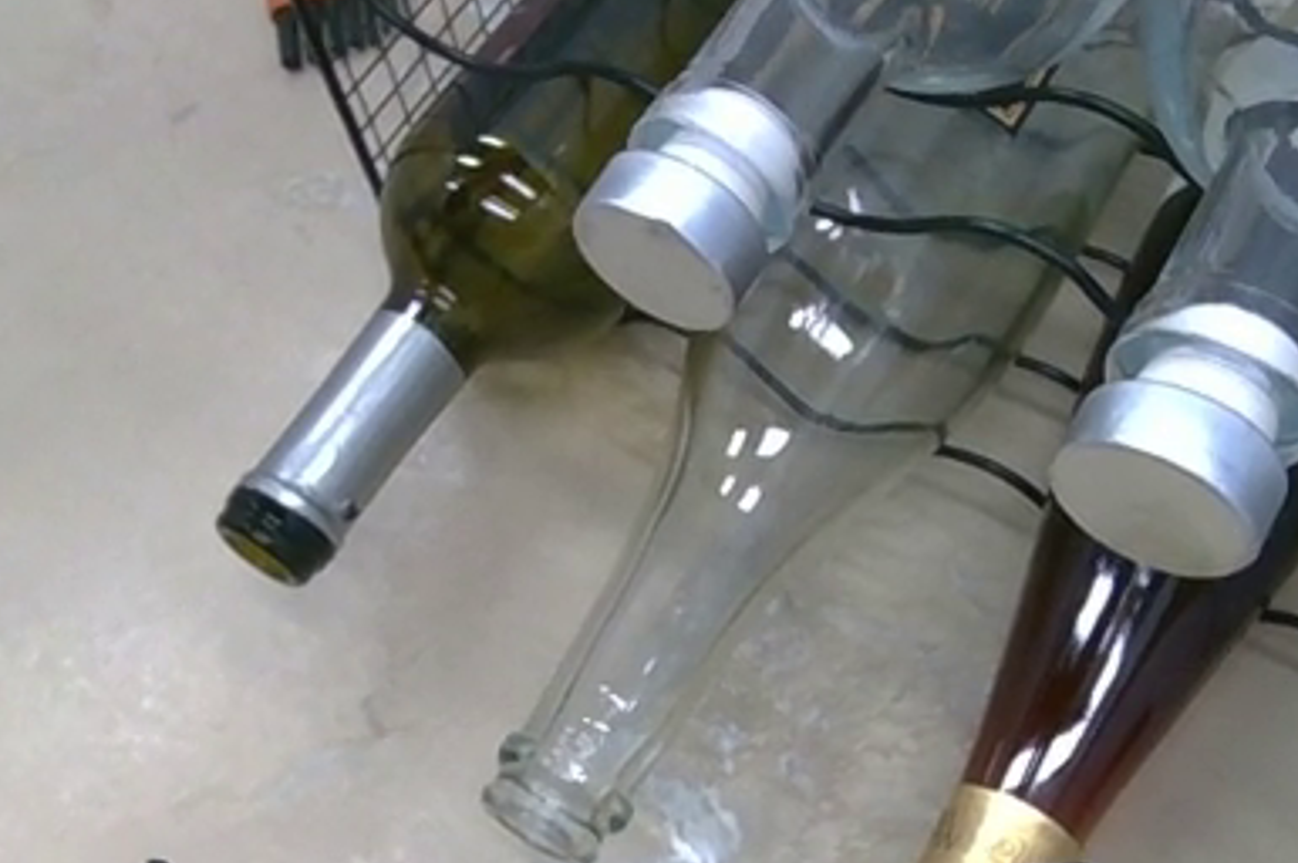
If pixel size alone were used to judge real size, would that method overestimate or underestimate the silver cap @ (1171, 470) relative to the wine bottle @ (497, 298)?
=> Overestimate.
To bring the wine bottle @ (497, 298) toward the dark bottle @ (1121, 635), should the gripper drag it rightward in the image?
=> Yes.
If the image is revealed gradually from the bottom up, which of the wine bottle @ (497, 298) or the silver cap @ (1171, 470) appears last?
=> The wine bottle.
If the silver cap @ (1171, 470) were knocked directly away from the wine bottle @ (497, 298), would it slide toward the left or right edge of the picture?
=> Right.
If something moved straight from the lens to each object at the same pace, which trip, to the wine bottle @ (497, 298) or the silver cap @ (1171, 470), would be quicker?
=> The silver cap.
